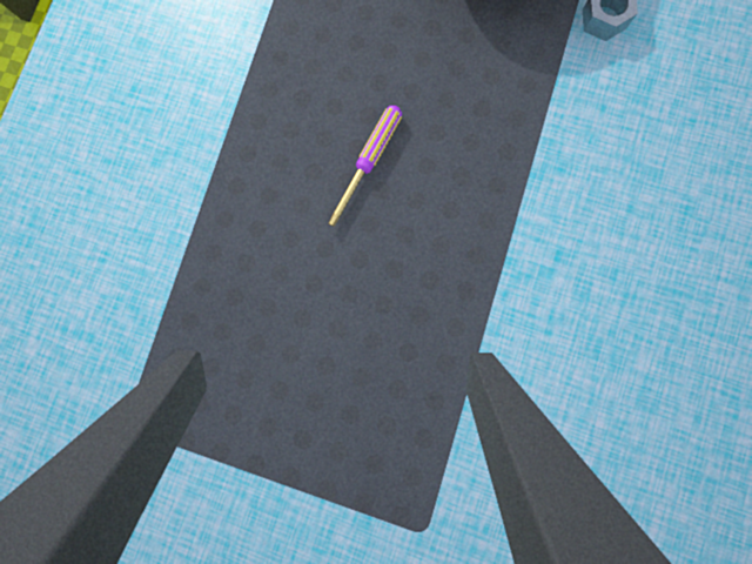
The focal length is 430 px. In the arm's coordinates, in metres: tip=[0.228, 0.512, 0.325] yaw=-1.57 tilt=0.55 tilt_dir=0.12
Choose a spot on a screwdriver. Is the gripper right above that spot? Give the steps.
Screwdriver: pixel (370, 154)
Spot straight below the gripper: (385, 342)
Gap right in the image ≈ -0.012 m
Gap up in the image ≈ 0.168 m
Image right, in the arm's axes = (cos(yaw), sin(yaw)) = (cos(-1.57), sin(-1.57)) = (0.001, -1.000)
Image up, in the arm's axes = (-sin(yaw), cos(yaw)) = (1.000, 0.001)
Move = gap right × image right + gap up × image up = -0.012 × (0.001, -1.000) + 0.168 × (1.000, 0.001) = (0.168, 0.012) m
Goal = tip + move = (0.228, 0.512) + (0.168, 0.012) = (0.396, 0.524) m
Distance to move = √(0.168² + 0.012²) = 0.168 m
Lined up (within 0.02 m)? 0.168 ≥ 0.02, so no
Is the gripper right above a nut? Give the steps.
Nut: pixel (604, 22)
Spot straight below the gripper: (385, 342)
Gap right in the image ≈ 0.196 m
Gap up in the image ≈ 0.283 m
Image right, in the arm's axes = (cos(yaw), sin(yaw)) = (cos(-1.57), sin(-1.57)) = (0.001, -1.000)
Image up, in the arm's axes = (-sin(yaw), cos(yaw)) = (1.000, 0.001)
Move = gap right × image right + gap up × image up = 0.196 × (0.001, -1.000) + 0.283 × (1.000, 0.001) = (0.283, -0.196) m
Goal = tip + move = (0.228, 0.512) + (0.283, -0.196) = (0.511, 0.316) m
Distance to move = √(0.283² + (-0.196)²) = 0.344 m
Lined up (within 0.02 m)? 0.344 ≥ 0.02, so no
